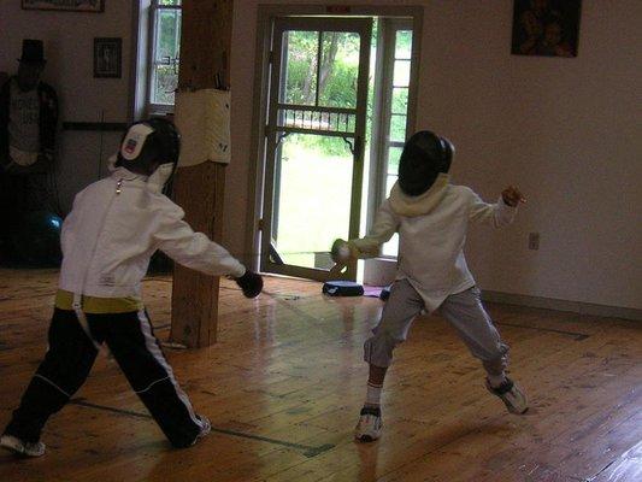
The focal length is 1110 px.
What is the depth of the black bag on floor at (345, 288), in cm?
787.5
